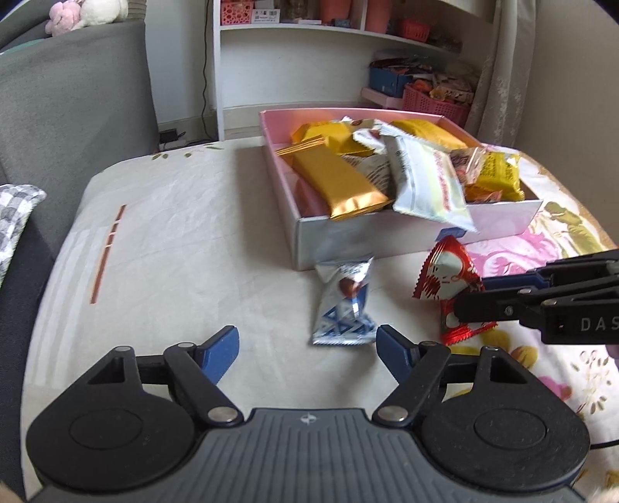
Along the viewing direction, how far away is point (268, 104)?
1.072 m.

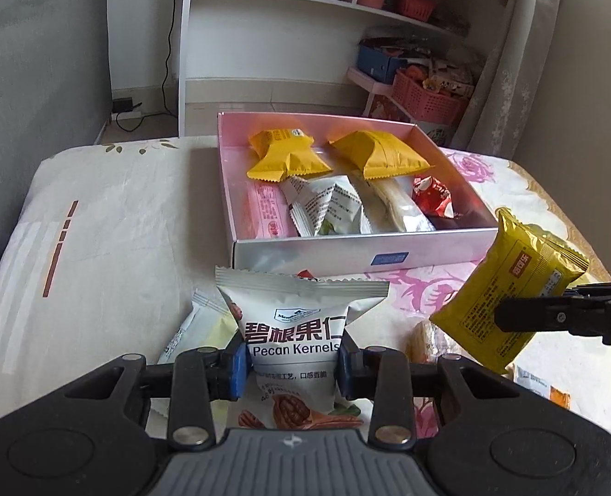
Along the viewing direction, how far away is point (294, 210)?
0.273 m.

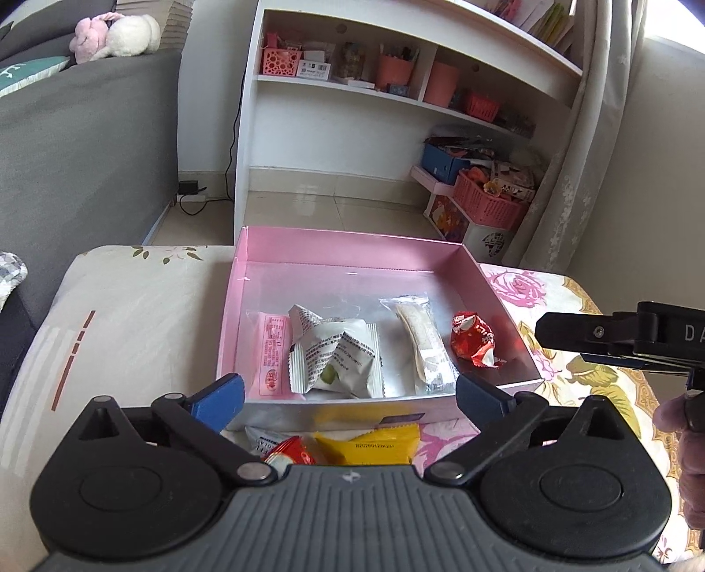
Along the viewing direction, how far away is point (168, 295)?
0.285 m.

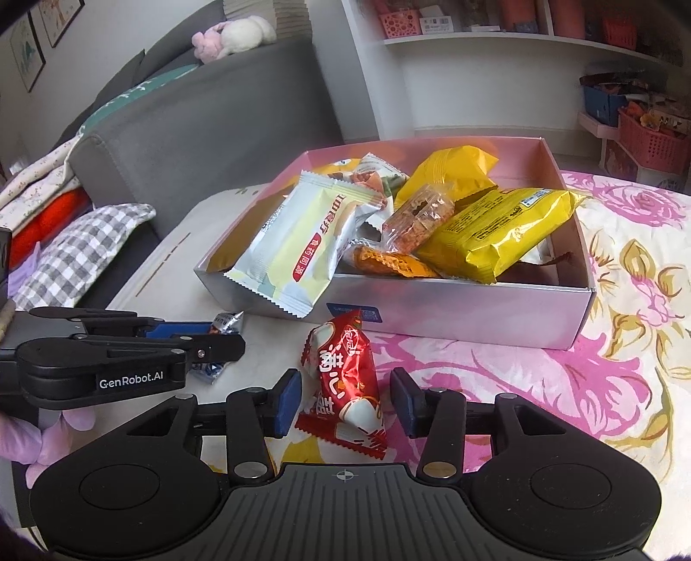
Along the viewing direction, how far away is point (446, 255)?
0.153 m.

